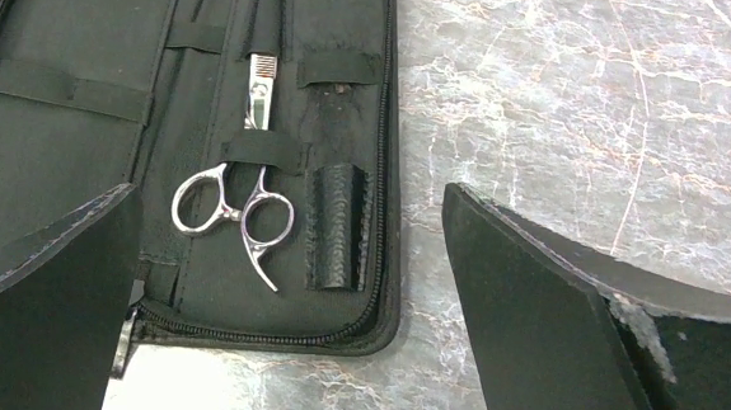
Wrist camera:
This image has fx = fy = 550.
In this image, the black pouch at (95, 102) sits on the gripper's left.
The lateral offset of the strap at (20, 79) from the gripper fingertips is 13.0 centimetres left.
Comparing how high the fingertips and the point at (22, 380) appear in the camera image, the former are higher.
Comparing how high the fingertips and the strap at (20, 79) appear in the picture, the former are lower.
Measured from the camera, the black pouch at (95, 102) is 26.7 centimetres away.
